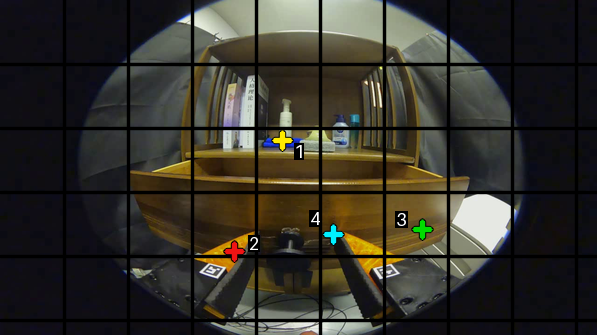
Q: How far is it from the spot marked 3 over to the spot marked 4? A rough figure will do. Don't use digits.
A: fourteen centimetres
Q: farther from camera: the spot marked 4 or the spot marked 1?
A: the spot marked 1
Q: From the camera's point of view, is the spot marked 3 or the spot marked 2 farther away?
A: the spot marked 3
